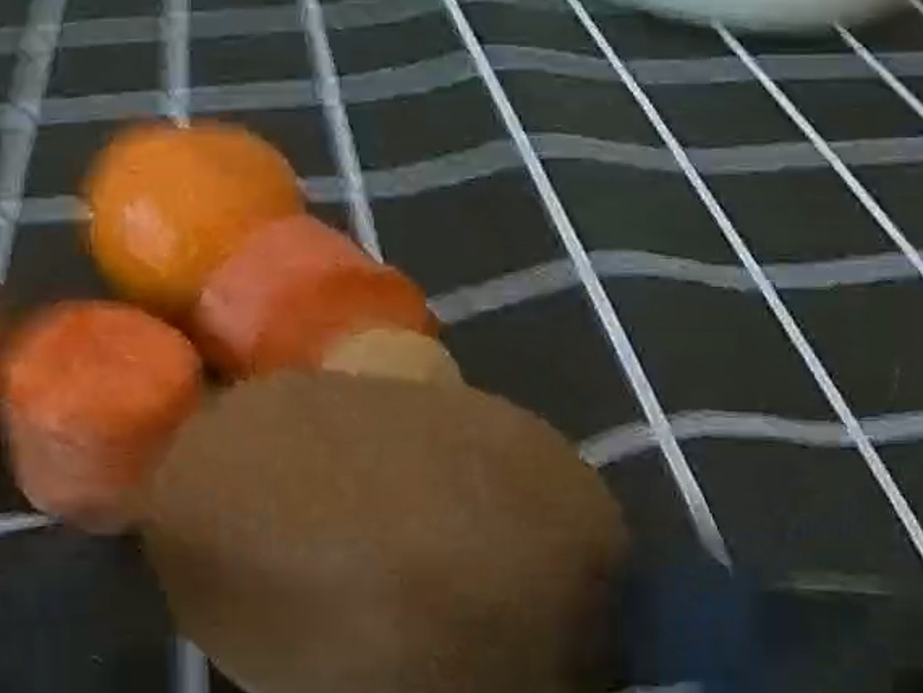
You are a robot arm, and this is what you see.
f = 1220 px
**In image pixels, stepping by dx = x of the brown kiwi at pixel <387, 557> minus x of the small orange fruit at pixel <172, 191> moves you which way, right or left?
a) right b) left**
a

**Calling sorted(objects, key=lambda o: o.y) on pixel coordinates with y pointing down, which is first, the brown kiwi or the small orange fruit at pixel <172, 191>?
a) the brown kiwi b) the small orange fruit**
b

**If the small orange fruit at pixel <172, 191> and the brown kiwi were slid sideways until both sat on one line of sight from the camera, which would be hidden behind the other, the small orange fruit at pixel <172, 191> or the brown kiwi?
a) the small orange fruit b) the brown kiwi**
a

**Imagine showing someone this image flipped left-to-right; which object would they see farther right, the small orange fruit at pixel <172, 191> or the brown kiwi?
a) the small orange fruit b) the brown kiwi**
a

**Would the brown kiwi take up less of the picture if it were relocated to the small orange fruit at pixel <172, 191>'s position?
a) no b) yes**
b

